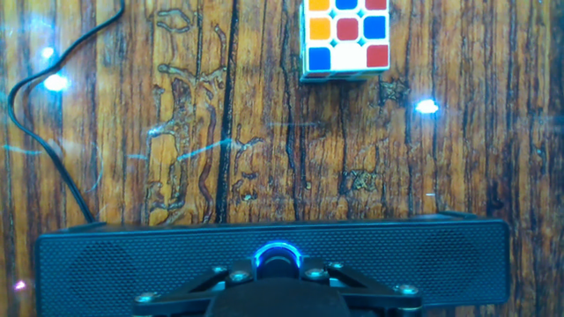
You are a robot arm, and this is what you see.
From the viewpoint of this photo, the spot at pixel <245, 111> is 32 centimetres away.
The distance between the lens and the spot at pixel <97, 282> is 26 centimetres.
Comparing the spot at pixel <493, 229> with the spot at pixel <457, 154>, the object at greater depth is the spot at pixel <457, 154>.
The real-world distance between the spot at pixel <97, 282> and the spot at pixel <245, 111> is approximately 16 centimetres.
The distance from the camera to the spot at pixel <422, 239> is 28 centimetres.
